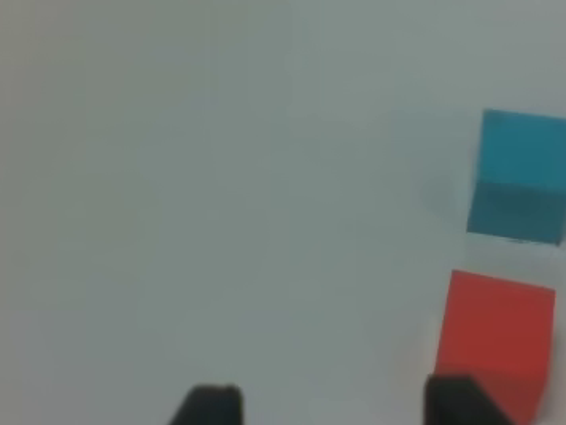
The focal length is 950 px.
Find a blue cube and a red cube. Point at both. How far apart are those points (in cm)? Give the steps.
Blue cube: at (523, 172), depth ≈ 40.3 cm
Red cube: at (496, 341), depth ≈ 35.2 cm
Gap in the image plane ≈ 6.7 cm
Depth gap = 40.3 − 35.2 = 5.1 cm
Distance = √(gap in the image plane² + depth gap²) = √(6.7² + 5.1²) = 8.4 cm
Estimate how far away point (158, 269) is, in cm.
41.9
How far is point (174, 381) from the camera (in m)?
0.39
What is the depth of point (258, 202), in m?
0.44
